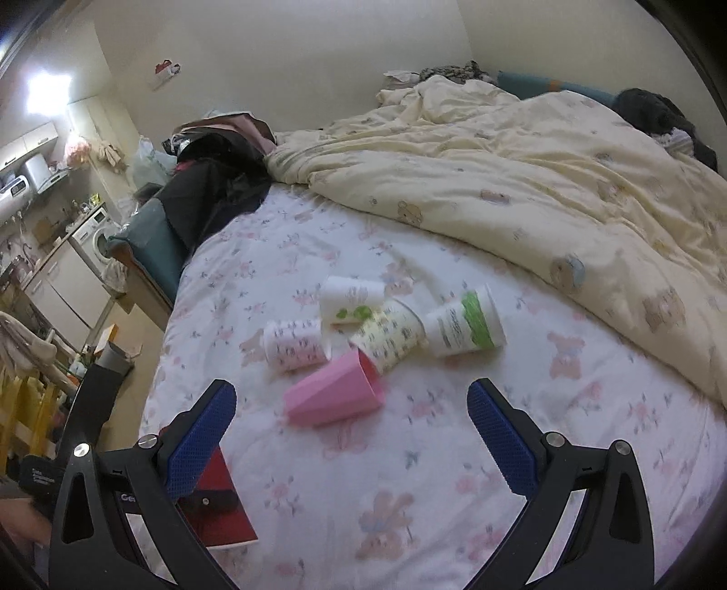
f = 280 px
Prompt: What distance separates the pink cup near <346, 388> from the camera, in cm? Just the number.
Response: 26

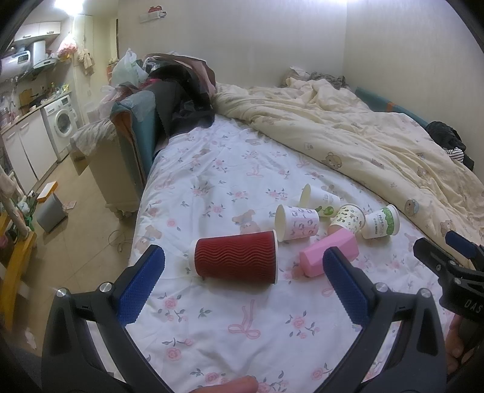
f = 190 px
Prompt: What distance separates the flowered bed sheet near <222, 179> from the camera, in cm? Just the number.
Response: 48

